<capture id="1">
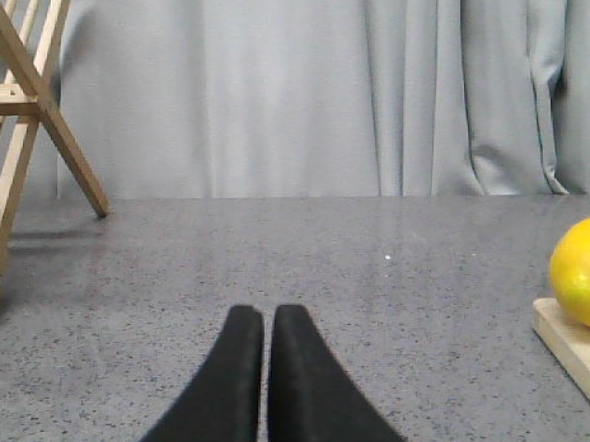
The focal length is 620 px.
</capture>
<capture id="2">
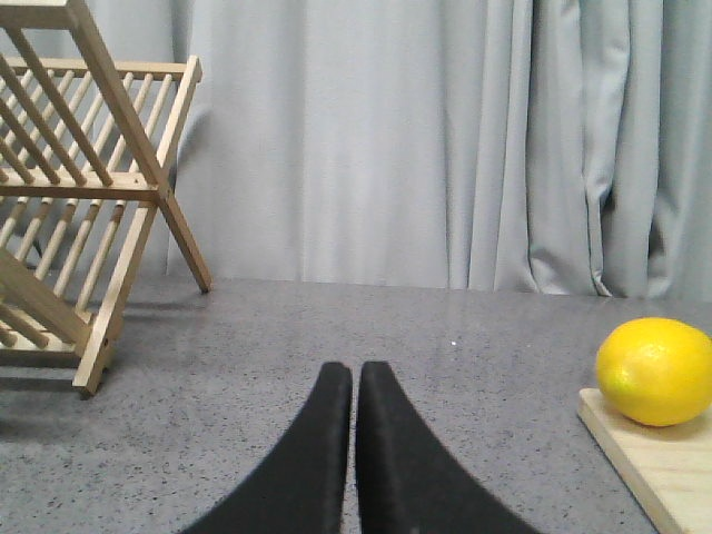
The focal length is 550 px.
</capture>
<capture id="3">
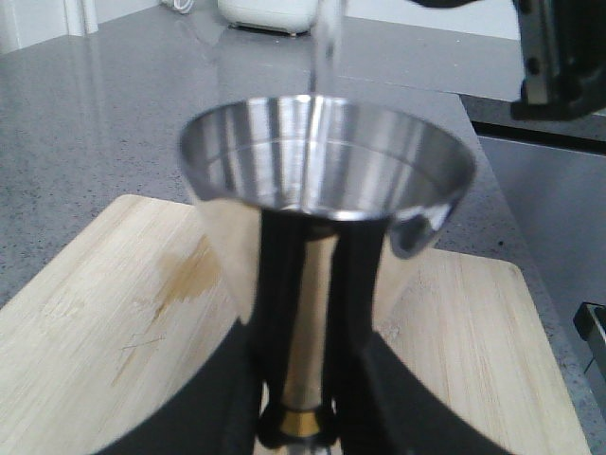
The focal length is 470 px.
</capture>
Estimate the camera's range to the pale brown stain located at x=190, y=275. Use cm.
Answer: About 26.7 centimeters
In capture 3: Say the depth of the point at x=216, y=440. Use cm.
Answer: About 6.3 centimeters
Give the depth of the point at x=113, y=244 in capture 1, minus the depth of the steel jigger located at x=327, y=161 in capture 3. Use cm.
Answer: 47.5 centimeters
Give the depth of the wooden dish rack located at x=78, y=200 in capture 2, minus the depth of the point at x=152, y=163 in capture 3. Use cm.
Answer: 9.3 centimeters
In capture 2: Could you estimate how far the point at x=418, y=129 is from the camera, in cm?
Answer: About 68.3 centimeters
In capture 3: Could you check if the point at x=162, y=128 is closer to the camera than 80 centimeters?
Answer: Yes
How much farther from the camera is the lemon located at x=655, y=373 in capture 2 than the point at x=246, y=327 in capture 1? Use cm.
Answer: 21.9 centimeters
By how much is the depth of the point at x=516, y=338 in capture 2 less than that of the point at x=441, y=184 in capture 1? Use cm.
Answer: 17.2 centimeters
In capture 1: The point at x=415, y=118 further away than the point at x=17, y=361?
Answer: Yes
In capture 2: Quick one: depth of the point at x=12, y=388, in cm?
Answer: About 40.3 centimeters
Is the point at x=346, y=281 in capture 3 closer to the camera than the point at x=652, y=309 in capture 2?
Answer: Yes
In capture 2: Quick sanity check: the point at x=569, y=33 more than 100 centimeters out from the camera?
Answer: No
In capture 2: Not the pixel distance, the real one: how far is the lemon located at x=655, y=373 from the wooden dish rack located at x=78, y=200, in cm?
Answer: About 48.2 centimeters
